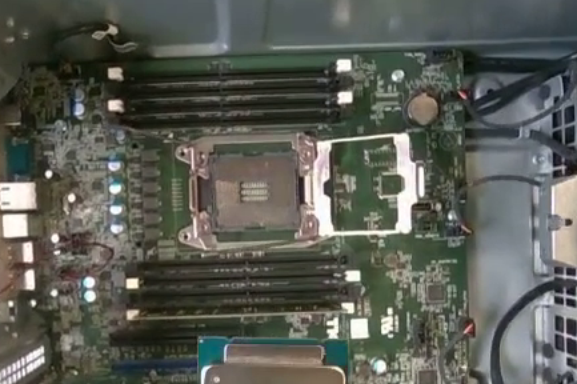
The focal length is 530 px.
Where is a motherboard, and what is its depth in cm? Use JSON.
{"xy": [267, 195], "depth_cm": 35.3}
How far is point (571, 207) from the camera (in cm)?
27.3
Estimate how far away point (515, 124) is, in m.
0.368
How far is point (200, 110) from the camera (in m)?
0.351
